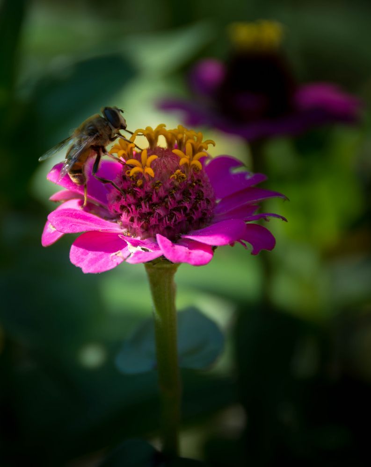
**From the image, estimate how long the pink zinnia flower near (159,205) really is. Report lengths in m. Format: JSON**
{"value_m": 0.039}

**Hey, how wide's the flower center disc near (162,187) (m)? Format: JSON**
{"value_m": 0.018}

